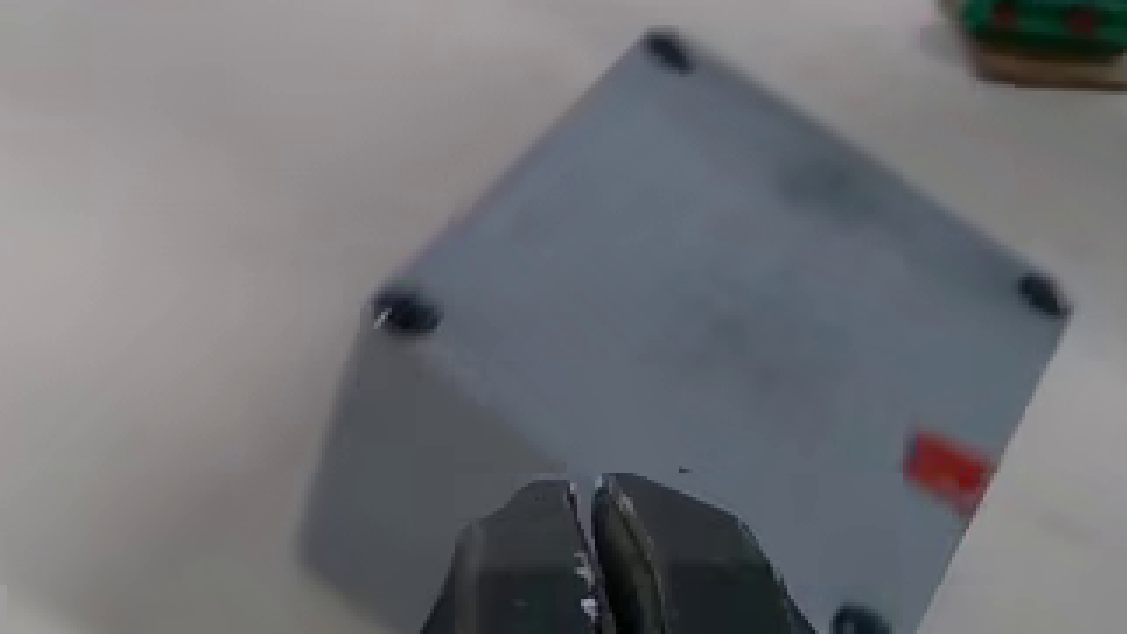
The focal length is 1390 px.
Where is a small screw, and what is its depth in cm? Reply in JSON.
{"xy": [862, 628], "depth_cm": 15.4}
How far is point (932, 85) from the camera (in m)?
0.31
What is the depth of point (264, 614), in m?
0.20
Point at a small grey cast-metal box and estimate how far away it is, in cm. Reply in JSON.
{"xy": [701, 295], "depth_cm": 18.2}
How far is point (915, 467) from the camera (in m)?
0.17
